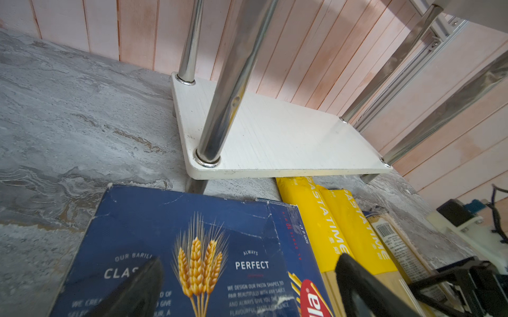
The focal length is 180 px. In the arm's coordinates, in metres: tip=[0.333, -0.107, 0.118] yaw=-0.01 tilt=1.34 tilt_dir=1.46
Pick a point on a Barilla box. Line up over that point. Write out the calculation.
Barilla box: at (231, 249)
Going straight down, the gripper lands at: (228, 283)
Gap right in the picture ~ 0.001 m
Gap up in the picture ~ 0.022 m
Picture right, in the arm's axes = (cos(yaw), sin(yaw)) = (cos(-0.01), sin(-0.01)) = (1.000, -0.010)
Picture up, in the arm's axes = (-sin(yaw), cos(yaw)) = (0.010, 1.000)
Move = gap right * picture right + gap up * picture up = 0.001 * (1.000, -0.010) + 0.022 * (0.010, 1.000) = (0.001, 0.022) m
New position = tip + move = (0.333, -0.107) + (0.001, 0.022) = (0.334, -0.085) m
Length of the move = sqrt(0.001**2 + 0.022**2) = 0.022 m
Lined up before the move (within 0.02 m)? 0.022 >= 0.02, so no
